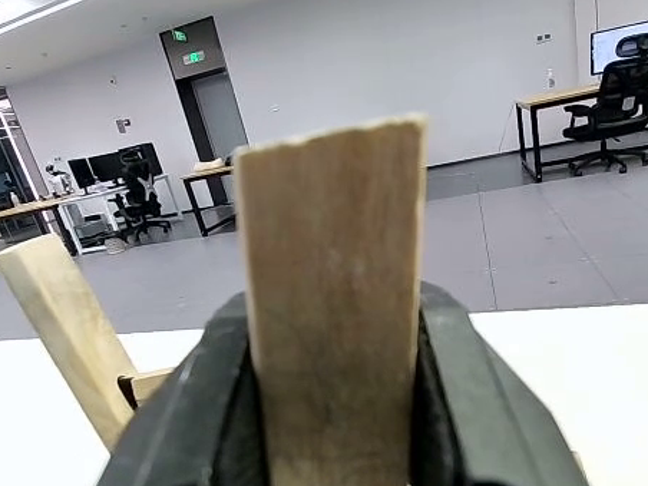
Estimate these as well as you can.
Input: What's the range from the camera to the surface at column 357, row 406?
Output: around 7.0 centimetres
Input: Tell me how far into the scene the surface at column 466, row 334 sits, measured from the camera.
Output: around 6.6 centimetres
Input: need distance the surface at column 361, row 386 to the surface at column 347, row 308
Output: around 1.3 centimetres
Input: the depth at the surface at column 347, row 308?
Output: around 6.5 centimetres
Input: How far away does the surface at column 287, row 383 sit from the point where this was shot?
Output: around 6.9 centimetres
Input: What distance is there between the surface at column 357, row 406 and the surface at column 287, row 383?
Output: around 1.2 centimetres
Input: I'd like to know the distance between the surface at column 263, row 198 and the surface at column 466, row 334.
Output: around 3.7 centimetres
